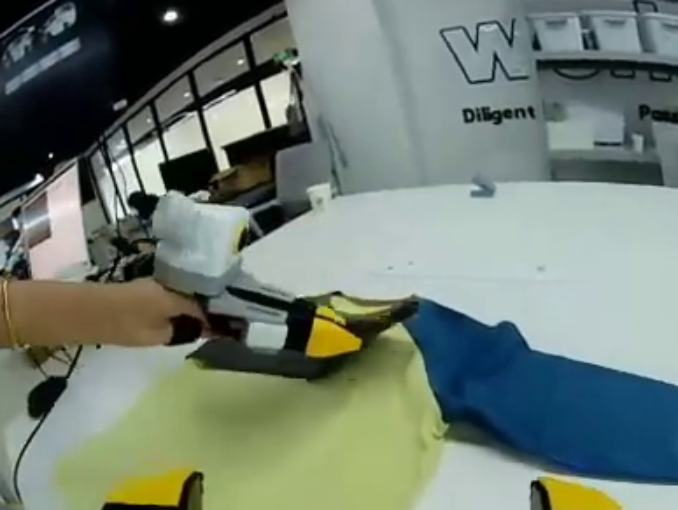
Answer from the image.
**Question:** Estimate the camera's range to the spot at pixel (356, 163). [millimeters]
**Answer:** 2731 mm

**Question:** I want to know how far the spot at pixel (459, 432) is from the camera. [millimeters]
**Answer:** 251 mm

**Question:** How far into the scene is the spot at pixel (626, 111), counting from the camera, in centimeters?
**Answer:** 183.9 cm

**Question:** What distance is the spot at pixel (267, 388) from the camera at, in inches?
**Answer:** 14.3 in

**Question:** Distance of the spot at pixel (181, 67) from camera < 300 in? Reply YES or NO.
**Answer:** YES

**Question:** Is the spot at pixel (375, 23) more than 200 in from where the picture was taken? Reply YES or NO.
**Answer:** NO

